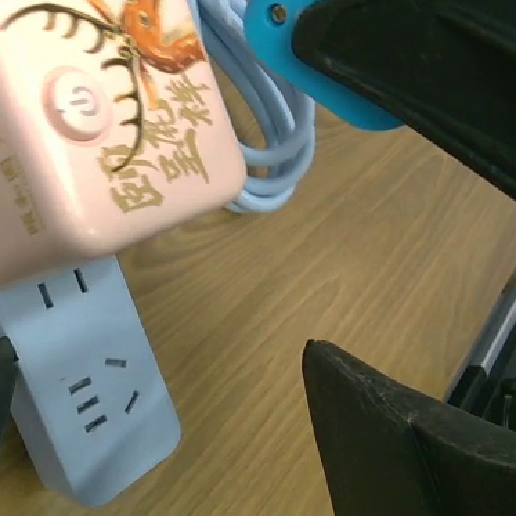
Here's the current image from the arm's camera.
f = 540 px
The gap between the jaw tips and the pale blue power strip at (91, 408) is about 3.0 cm.
